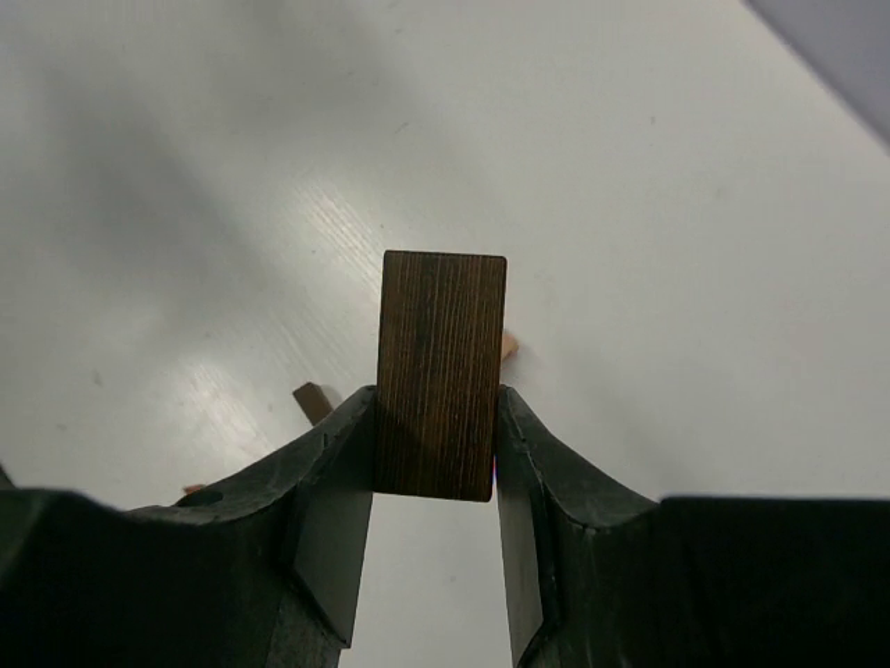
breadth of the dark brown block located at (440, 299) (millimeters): 29
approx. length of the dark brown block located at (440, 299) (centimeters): 5.8
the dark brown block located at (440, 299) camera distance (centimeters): 13.2
